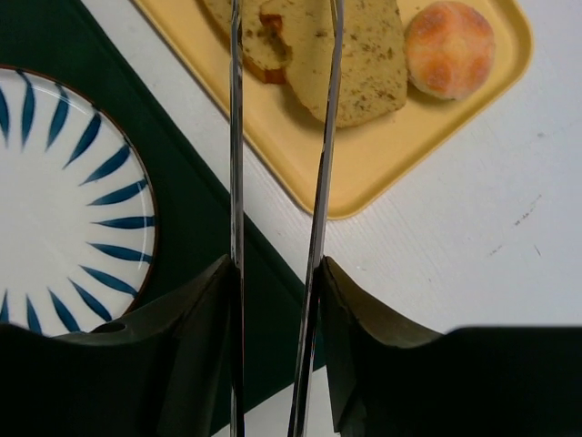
Quick one: point [146, 344] or point [135, 167], which is farther out from the camera? Tell me briefly.
Point [135, 167], I'd say.

By what amount is point [25, 42] deeper than point [352, 316]? [millimeters] Tell me briefly.
by 146 millimeters

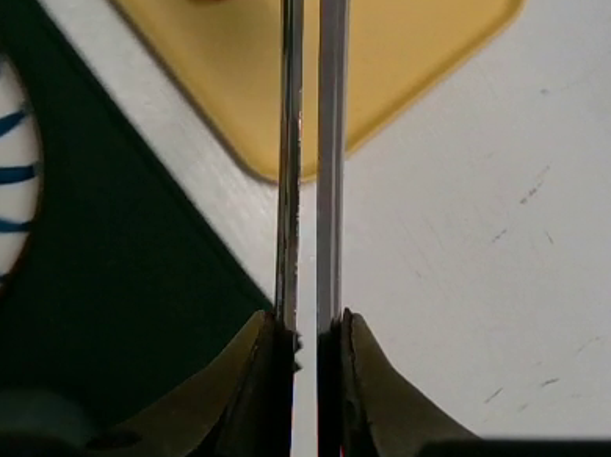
Quick one: point [226, 373] or point [408, 424], which is farther out from the camera? Tell me briefly.
Point [226, 373], I'd say.

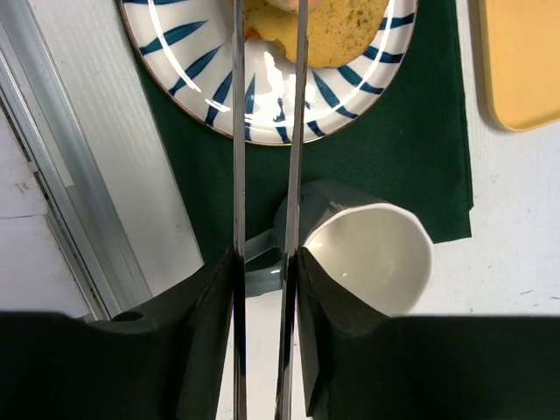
Quick one: point [176, 97] or point [404, 159], which is farther out from the camera? Tell me briefly.
Point [404, 159], I'd say.

